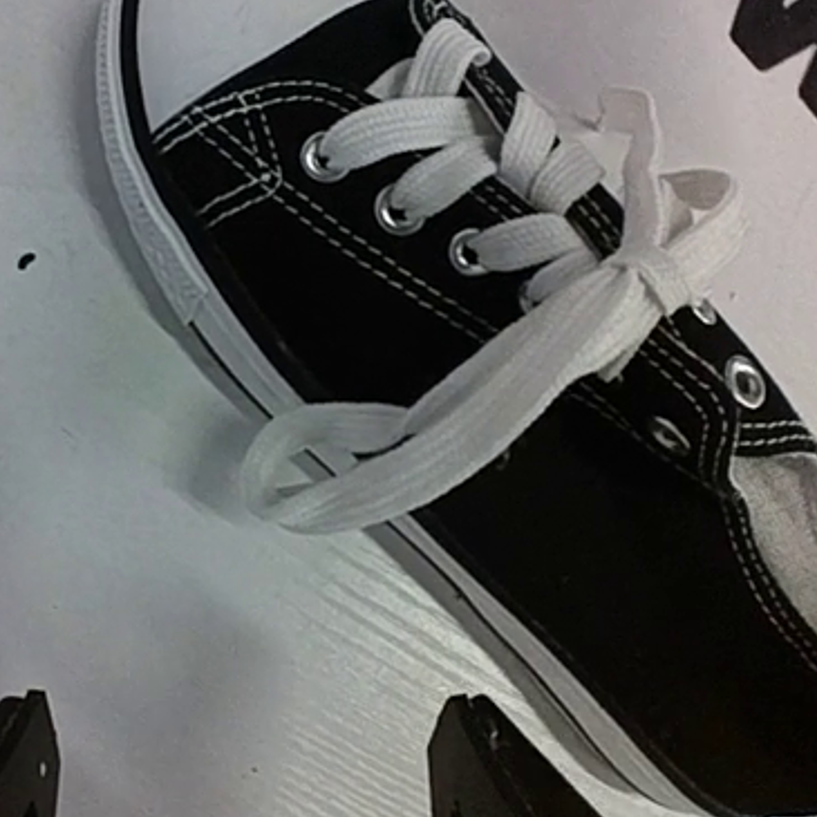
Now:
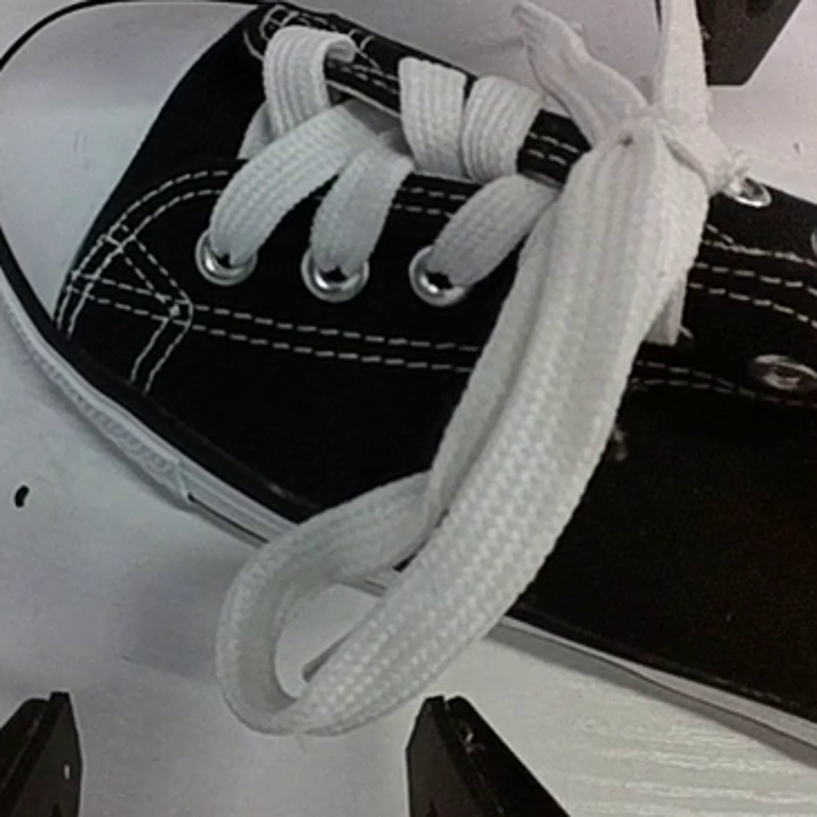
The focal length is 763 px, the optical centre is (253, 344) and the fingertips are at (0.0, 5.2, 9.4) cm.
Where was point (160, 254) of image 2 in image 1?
[274, 129]
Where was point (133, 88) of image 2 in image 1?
out of view
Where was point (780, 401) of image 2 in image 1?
[655, 452]
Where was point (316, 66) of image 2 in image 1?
[463, 64]
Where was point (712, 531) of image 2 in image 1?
[573, 516]
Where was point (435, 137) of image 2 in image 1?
[521, 162]
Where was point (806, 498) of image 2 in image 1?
[644, 525]
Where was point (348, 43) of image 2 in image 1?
[484, 54]
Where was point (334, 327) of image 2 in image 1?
[379, 249]
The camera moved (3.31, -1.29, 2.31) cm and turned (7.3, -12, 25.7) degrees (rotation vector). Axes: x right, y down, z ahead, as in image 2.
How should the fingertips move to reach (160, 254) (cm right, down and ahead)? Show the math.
Same point in image 1: (274, 129)
Lens distortion: small
Corrected for the turn = (274, 129) rotated by (-7.3, 12, -25.7) degrees = (355, 202)
Shift in x = 355 - 160 = 195 px
Pixels from centre = 355 - 253 = 102 px
Depth = (focal length * move right - pixels from centre * move ahead) / shift = (763 * 3.31 - 102 * 2.31) / 195 = (2525.53 - 235.62) / 195 = 2289.91 / 195 = 11.7 cm
Right of the camera = (x - centre x) * depth / focal length = (160 - 253) * 11.7 / 763 = -1.4 cm
Down from the camera = (y - centre y) * depth / focal length = (254 - 344) * 11.7 / 763 = -1.4 cm
From the fingertips = (right, down, depth) - fingertips = (-1.4, -1.4, 11.7) - (0.0, 5.2, 9.4) = (-1.4, -6.6, 2.3) cm
Between the fingers? no
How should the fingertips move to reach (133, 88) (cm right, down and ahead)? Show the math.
Same point in image 1: out of view, so can't triangulate
Estimated depth ≈ 12.6 cm
Right of the camera ≈ -2.1 cm
Down from the camera ≈ -4.4 cm
From the fingertips = (right, down, depth) - fingertips = (-2.1, -4.4, 12.6) - (0.0, 5.2, 9.4) = (-2.1, -9.6, 3.2) cm
Between the fingers? no
